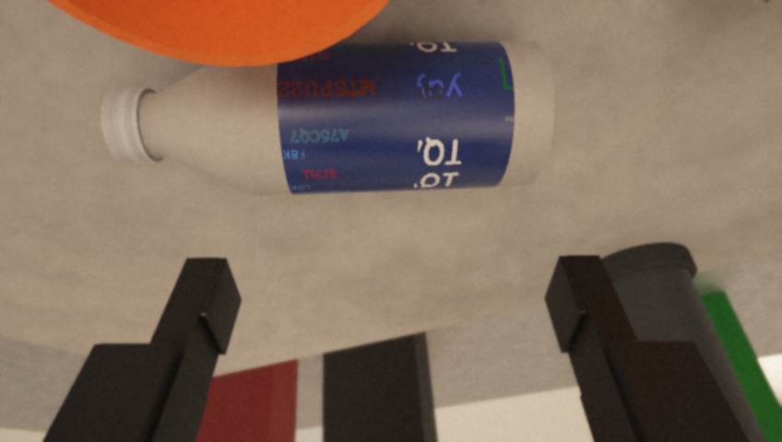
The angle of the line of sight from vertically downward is 58 degrees.
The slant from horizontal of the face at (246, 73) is 81 degrees.
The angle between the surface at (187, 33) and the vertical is 0 degrees.
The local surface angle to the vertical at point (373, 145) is 64 degrees.
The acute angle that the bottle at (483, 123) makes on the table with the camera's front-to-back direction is 85 degrees.
